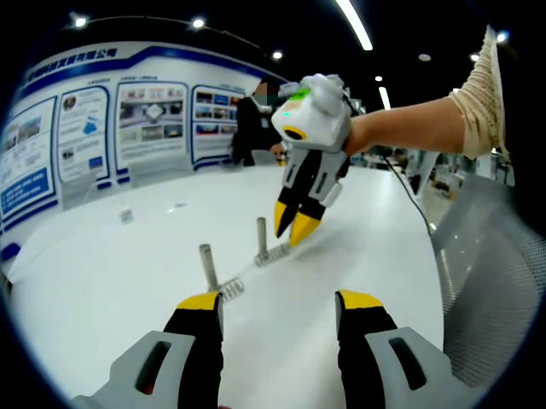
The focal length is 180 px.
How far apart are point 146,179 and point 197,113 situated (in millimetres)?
1561

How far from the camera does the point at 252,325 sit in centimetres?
13.9

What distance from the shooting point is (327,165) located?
7.98 inches

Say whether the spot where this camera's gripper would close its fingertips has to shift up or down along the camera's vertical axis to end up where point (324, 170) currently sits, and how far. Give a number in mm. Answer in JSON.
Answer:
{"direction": "up", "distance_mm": 103}

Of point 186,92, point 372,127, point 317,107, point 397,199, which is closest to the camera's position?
point 317,107

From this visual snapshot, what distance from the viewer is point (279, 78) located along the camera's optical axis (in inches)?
114.45

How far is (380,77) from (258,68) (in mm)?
2763

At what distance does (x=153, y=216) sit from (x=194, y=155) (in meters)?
2.00

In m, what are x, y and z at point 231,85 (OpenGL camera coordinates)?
(-0.670, 1.869, -2.220)

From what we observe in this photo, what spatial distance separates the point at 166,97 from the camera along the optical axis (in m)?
1.57

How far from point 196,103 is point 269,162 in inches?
57.59

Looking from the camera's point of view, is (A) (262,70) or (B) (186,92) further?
(A) (262,70)

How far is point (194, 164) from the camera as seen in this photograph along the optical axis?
2146 millimetres

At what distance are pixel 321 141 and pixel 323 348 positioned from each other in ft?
0.65

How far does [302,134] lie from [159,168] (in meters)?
1.07

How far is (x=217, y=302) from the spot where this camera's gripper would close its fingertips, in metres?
0.04

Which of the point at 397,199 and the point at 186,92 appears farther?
the point at 186,92

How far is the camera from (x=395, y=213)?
1.347 ft

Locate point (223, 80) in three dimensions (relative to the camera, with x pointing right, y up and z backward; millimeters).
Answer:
(-771, 1878, -2075)

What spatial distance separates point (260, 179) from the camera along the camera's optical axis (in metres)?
0.83

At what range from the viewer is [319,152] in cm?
21.4

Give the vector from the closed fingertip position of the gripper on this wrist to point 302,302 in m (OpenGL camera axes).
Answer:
(0.024, -0.038, -0.053)

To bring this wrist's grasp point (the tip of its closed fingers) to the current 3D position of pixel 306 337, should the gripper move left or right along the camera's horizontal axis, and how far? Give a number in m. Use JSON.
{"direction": "right", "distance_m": 0.023}

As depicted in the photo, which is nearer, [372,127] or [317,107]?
[317,107]

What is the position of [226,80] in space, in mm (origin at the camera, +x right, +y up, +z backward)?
(-731, 1905, -2116)

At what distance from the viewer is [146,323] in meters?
0.12

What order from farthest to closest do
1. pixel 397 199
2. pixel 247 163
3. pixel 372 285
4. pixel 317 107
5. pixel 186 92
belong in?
pixel 186 92
pixel 247 163
pixel 397 199
pixel 372 285
pixel 317 107
